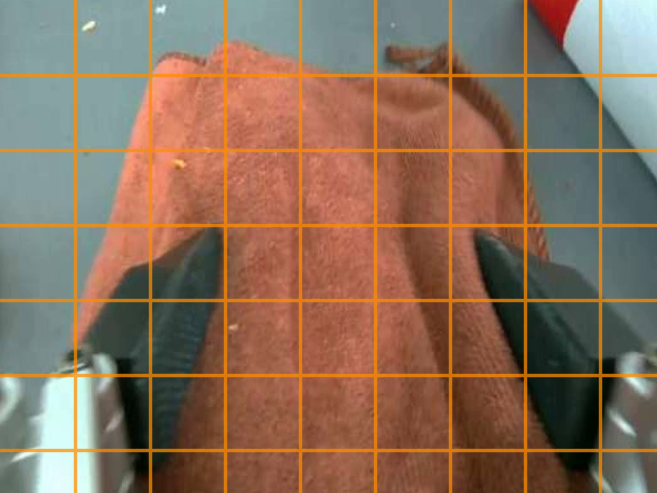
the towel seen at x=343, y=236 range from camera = 125 mm
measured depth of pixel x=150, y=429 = 81 mm
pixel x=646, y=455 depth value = 75 mm
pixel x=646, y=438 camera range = 75 mm
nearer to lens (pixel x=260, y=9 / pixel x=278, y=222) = pixel x=278, y=222
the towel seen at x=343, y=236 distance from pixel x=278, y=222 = 20 mm
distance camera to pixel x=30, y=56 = 193 mm
